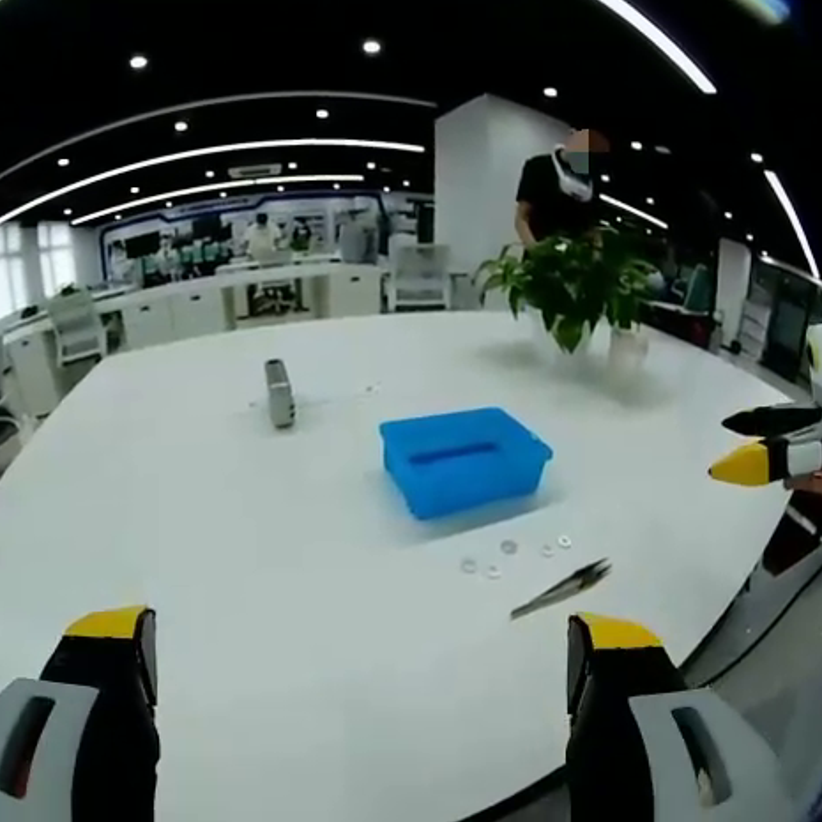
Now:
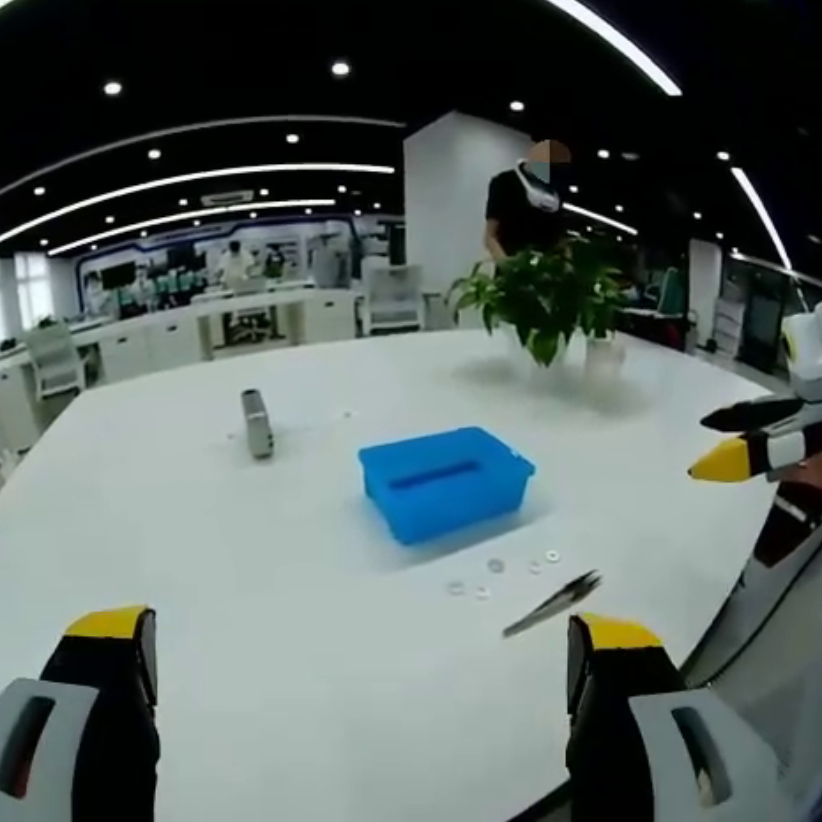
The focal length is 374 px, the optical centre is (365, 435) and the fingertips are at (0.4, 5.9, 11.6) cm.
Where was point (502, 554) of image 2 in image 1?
[516, 535]
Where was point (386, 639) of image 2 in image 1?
[397, 613]
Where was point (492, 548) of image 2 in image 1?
[506, 529]
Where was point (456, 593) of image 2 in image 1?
[469, 571]
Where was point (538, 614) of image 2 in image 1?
[546, 597]
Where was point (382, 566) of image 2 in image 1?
[398, 541]
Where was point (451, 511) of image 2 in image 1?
[468, 490]
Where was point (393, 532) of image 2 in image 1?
[410, 507]
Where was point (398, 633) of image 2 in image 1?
[409, 608]
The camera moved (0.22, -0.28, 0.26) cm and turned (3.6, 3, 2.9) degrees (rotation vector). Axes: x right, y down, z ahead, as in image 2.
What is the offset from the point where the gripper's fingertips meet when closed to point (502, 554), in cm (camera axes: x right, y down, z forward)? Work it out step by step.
In image 1: (516, 535)
Lens distortion: small
Without the rotation = (516, 535) rotated by (-3.6, -3, -2.9) degrees = (502, 551)
Shift in y = 551 − 554 = -3 px, too small to triangulate
Estimated depth ≈ 33.8 cm
Right of the camera ≈ 13.5 cm
Down from the camera ≈ 11.7 cm
Offset = (right, down, depth) − fingertips = (13.5, 11.7, 33.8) − (0.4, 5.9, 11.6) = (13.1, 5.8, 22.2) cm
Would the fingertips close on that exact spot? no
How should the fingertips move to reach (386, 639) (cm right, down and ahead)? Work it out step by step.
In image 1: (397, 613)
Lens distortion: too large to triangulate
Estimated depth ≈ 26.4 cm
Right of the camera ≈ 1.6 cm
Down from the camera ≈ 16.1 cm
Offset = (right, down, depth) − fingertips = (1.6, 16.1, 26.4) − (0.4, 5.9, 11.6) = (1.2, 10.2, 14.8) cm
Would the fingertips close on that exact spot? no
